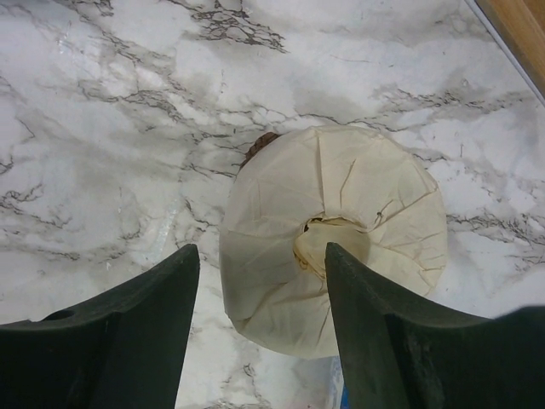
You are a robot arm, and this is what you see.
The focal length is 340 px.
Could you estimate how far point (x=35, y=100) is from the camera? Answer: 23.6 cm
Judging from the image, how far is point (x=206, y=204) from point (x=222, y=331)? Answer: 10.9 cm
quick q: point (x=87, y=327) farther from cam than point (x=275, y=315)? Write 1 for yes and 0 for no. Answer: 0
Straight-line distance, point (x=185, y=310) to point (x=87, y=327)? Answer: 6.3 cm
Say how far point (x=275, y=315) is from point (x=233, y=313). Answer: 1.9 cm
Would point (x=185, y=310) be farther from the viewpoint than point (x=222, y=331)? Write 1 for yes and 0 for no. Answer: 0
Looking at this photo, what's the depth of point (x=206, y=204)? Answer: 26.0 cm
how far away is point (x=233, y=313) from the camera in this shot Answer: 15.2 cm
